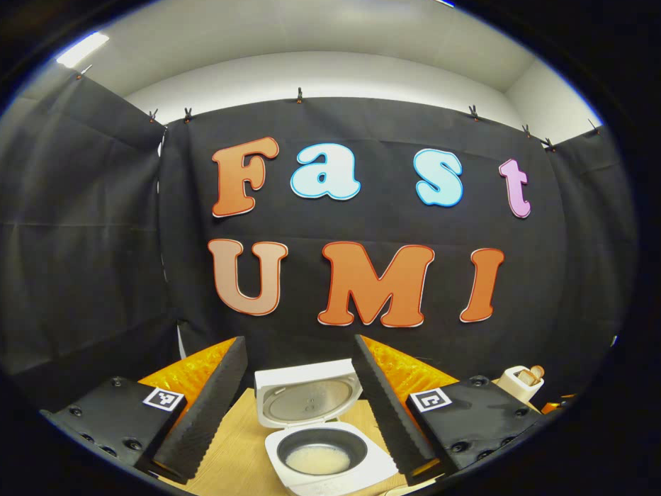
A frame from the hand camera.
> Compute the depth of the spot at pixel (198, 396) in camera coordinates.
roughly 65 millimetres
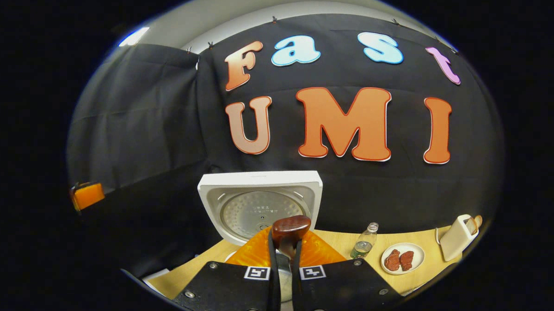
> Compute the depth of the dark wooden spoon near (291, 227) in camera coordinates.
roughly 103 millimetres
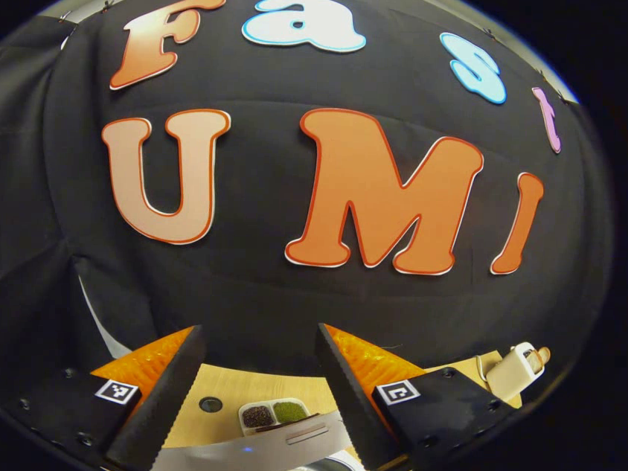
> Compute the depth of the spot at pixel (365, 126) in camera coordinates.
roughly 318 millimetres
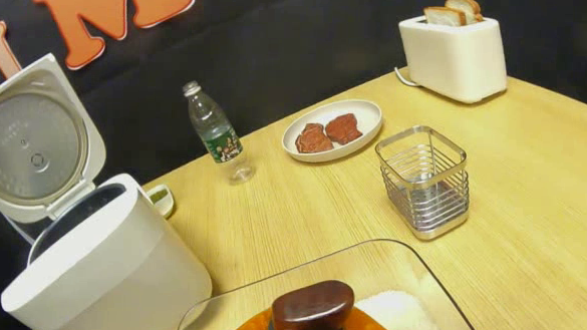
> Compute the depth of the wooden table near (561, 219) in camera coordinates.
roughly 244 millimetres
